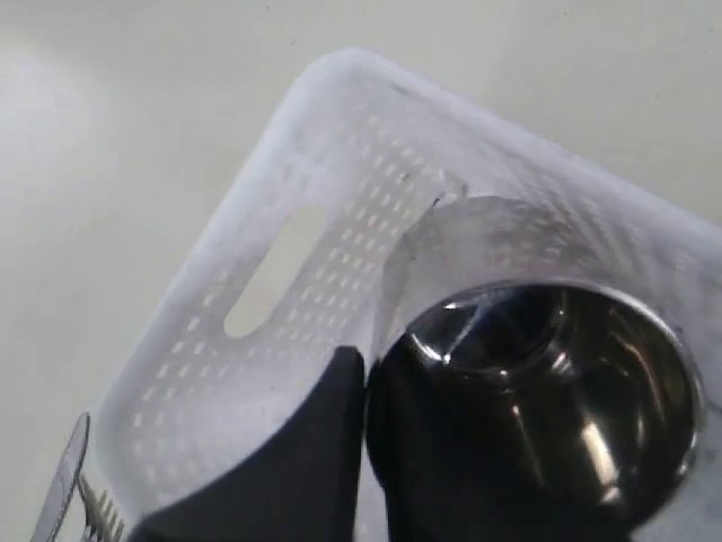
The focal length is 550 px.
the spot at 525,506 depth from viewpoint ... 62mm
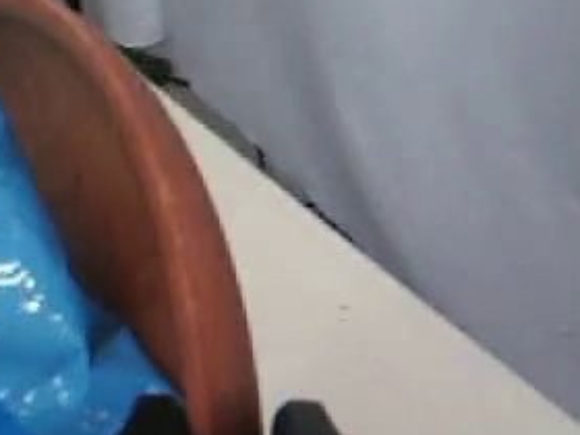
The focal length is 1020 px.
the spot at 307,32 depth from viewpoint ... 966mm
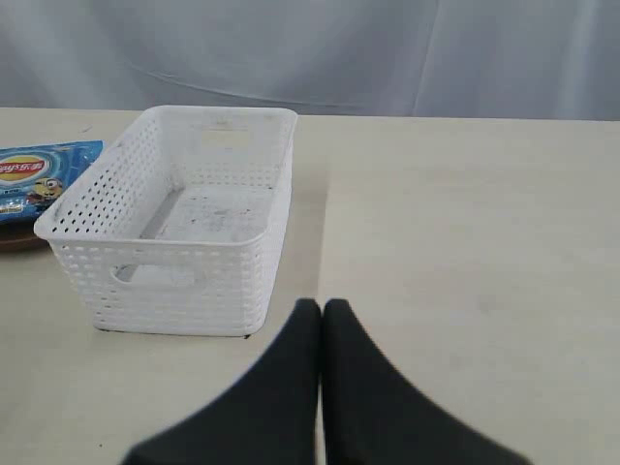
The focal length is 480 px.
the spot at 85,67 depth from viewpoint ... 1022mm
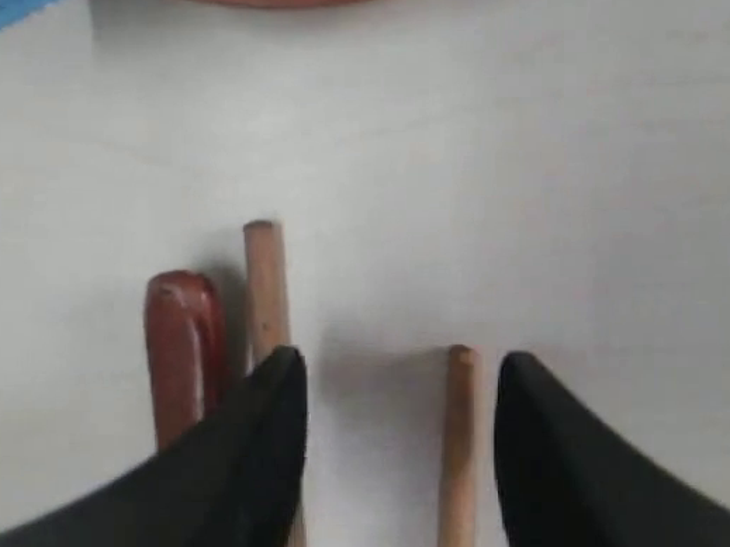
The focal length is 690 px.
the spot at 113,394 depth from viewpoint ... 152mm
